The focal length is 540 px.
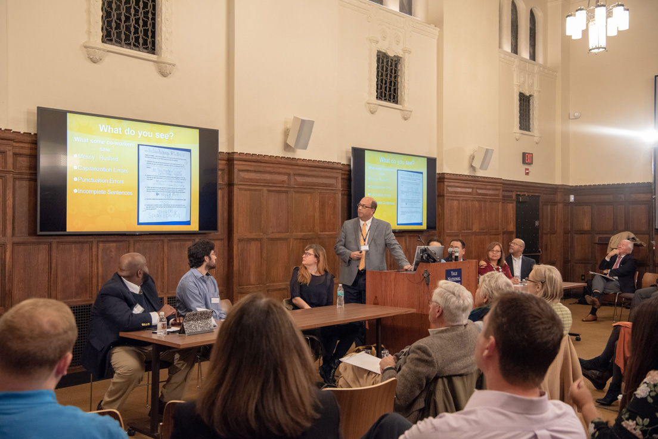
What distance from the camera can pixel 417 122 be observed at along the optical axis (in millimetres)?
9305

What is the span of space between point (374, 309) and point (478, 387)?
2.33 metres

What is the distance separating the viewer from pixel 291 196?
24.0 ft

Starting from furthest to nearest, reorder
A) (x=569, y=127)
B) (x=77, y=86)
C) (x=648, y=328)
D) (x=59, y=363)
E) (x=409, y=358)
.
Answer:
(x=569, y=127) > (x=77, y=86) > (x=409, y=358) > (x=648, y=328) > (x=59, y=363)

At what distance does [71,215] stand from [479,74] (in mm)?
7751

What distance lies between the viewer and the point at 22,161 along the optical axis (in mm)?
5070

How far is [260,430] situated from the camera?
1.49 m

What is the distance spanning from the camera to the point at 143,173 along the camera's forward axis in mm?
5824

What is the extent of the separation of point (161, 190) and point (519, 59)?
28.1 feet

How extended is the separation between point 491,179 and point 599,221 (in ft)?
11.1

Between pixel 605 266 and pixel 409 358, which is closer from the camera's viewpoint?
pixel 409 358

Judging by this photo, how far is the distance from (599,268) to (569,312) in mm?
7097

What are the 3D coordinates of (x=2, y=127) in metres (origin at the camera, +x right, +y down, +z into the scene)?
(-2.95, -0.83, 4.93)

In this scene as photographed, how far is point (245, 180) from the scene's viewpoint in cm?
678

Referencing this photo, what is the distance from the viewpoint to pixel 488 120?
10414 mm

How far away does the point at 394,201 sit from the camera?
8.60m

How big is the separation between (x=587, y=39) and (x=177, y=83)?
32.3ft

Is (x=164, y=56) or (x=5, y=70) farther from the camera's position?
(x=164, y=56)

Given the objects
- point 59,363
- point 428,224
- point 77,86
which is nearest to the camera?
point 59,363

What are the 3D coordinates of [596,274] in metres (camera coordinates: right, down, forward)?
(4.57, 0.95, 9.30)

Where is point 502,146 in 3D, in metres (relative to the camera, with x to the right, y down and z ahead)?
(3.56, -1.50, 11.18)

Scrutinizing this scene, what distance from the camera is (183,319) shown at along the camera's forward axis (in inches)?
157

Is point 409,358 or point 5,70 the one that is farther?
point 5,70
